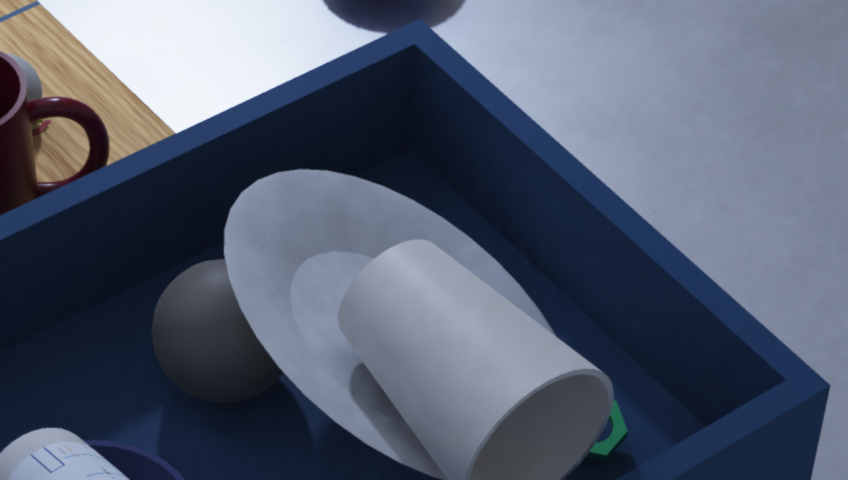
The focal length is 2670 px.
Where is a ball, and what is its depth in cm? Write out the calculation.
Location: (209, 338)
Edges: (175, 278), (238, 401)
Span in the image = √((238 - 175)² + (401 - 278)²) = 138 px
True span ≈ 6.3 cm
Depth = focal length × true span / span in the image = 2670 × 6.3 / 138 = 121.9 cm
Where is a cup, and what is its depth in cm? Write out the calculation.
Location: (472, 369)
Edges: (347, 290), (577, 465)
Span in the image = √((577 - 347)² + (465 - 290)²) = 289 px
True span ≈ 12.6 cm
Depth = focal length × true span / span in the image = 2670 × 12.6 / 289 = 116.4 cm
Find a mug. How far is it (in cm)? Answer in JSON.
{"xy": [20, 140], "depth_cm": 126.1}
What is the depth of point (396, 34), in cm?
132.4
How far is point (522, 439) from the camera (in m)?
1.18
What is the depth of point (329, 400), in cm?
114.7
